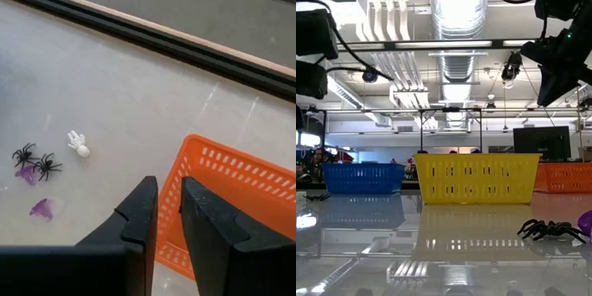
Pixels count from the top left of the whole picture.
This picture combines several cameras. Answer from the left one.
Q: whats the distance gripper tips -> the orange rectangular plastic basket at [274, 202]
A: 7.9in.
